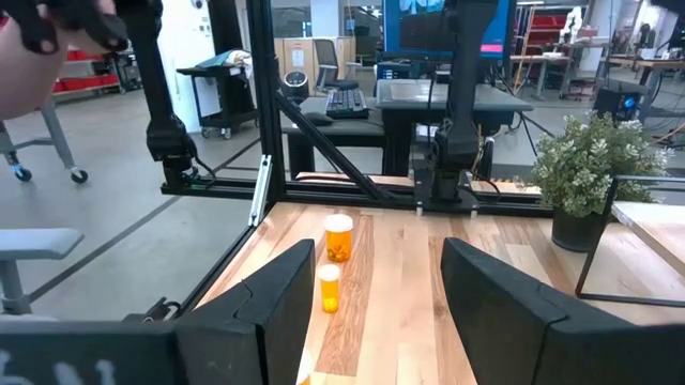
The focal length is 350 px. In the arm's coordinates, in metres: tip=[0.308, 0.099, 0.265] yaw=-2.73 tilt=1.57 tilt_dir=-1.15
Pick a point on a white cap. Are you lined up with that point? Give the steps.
White cap: pixel (338, 224)
Going straight down, the gripper lands: below the picture
Gap right in the picture ≈ -0.031 m
Gap up in the picture ≈ 0.399 m
Picture right, in the arm's axes = (cos(yaw), sin(yaw)) = (cos(-2.73), sin(-2.73)) = (-0.916, -0.400)
Picture up, in the arm's axes = (-sin(yaw), cos(yaw)) = (0.400, -0.916)
Move = gap right × picture right + gap up × picture up = -0.031 × (-0.916, -0.400) + 0.399 × (0.400, -0.916) = (0.188, -0.353) m
Target = tip + move = (0.308, 0.099) + (0.188, -0.353) = (0.496, -0.254) m
Distance to move = √(0.188² + (-0.353)²) = 0.400 m
Lined up (within 0.02 m)? 0.400 ≥ 0.02, so no
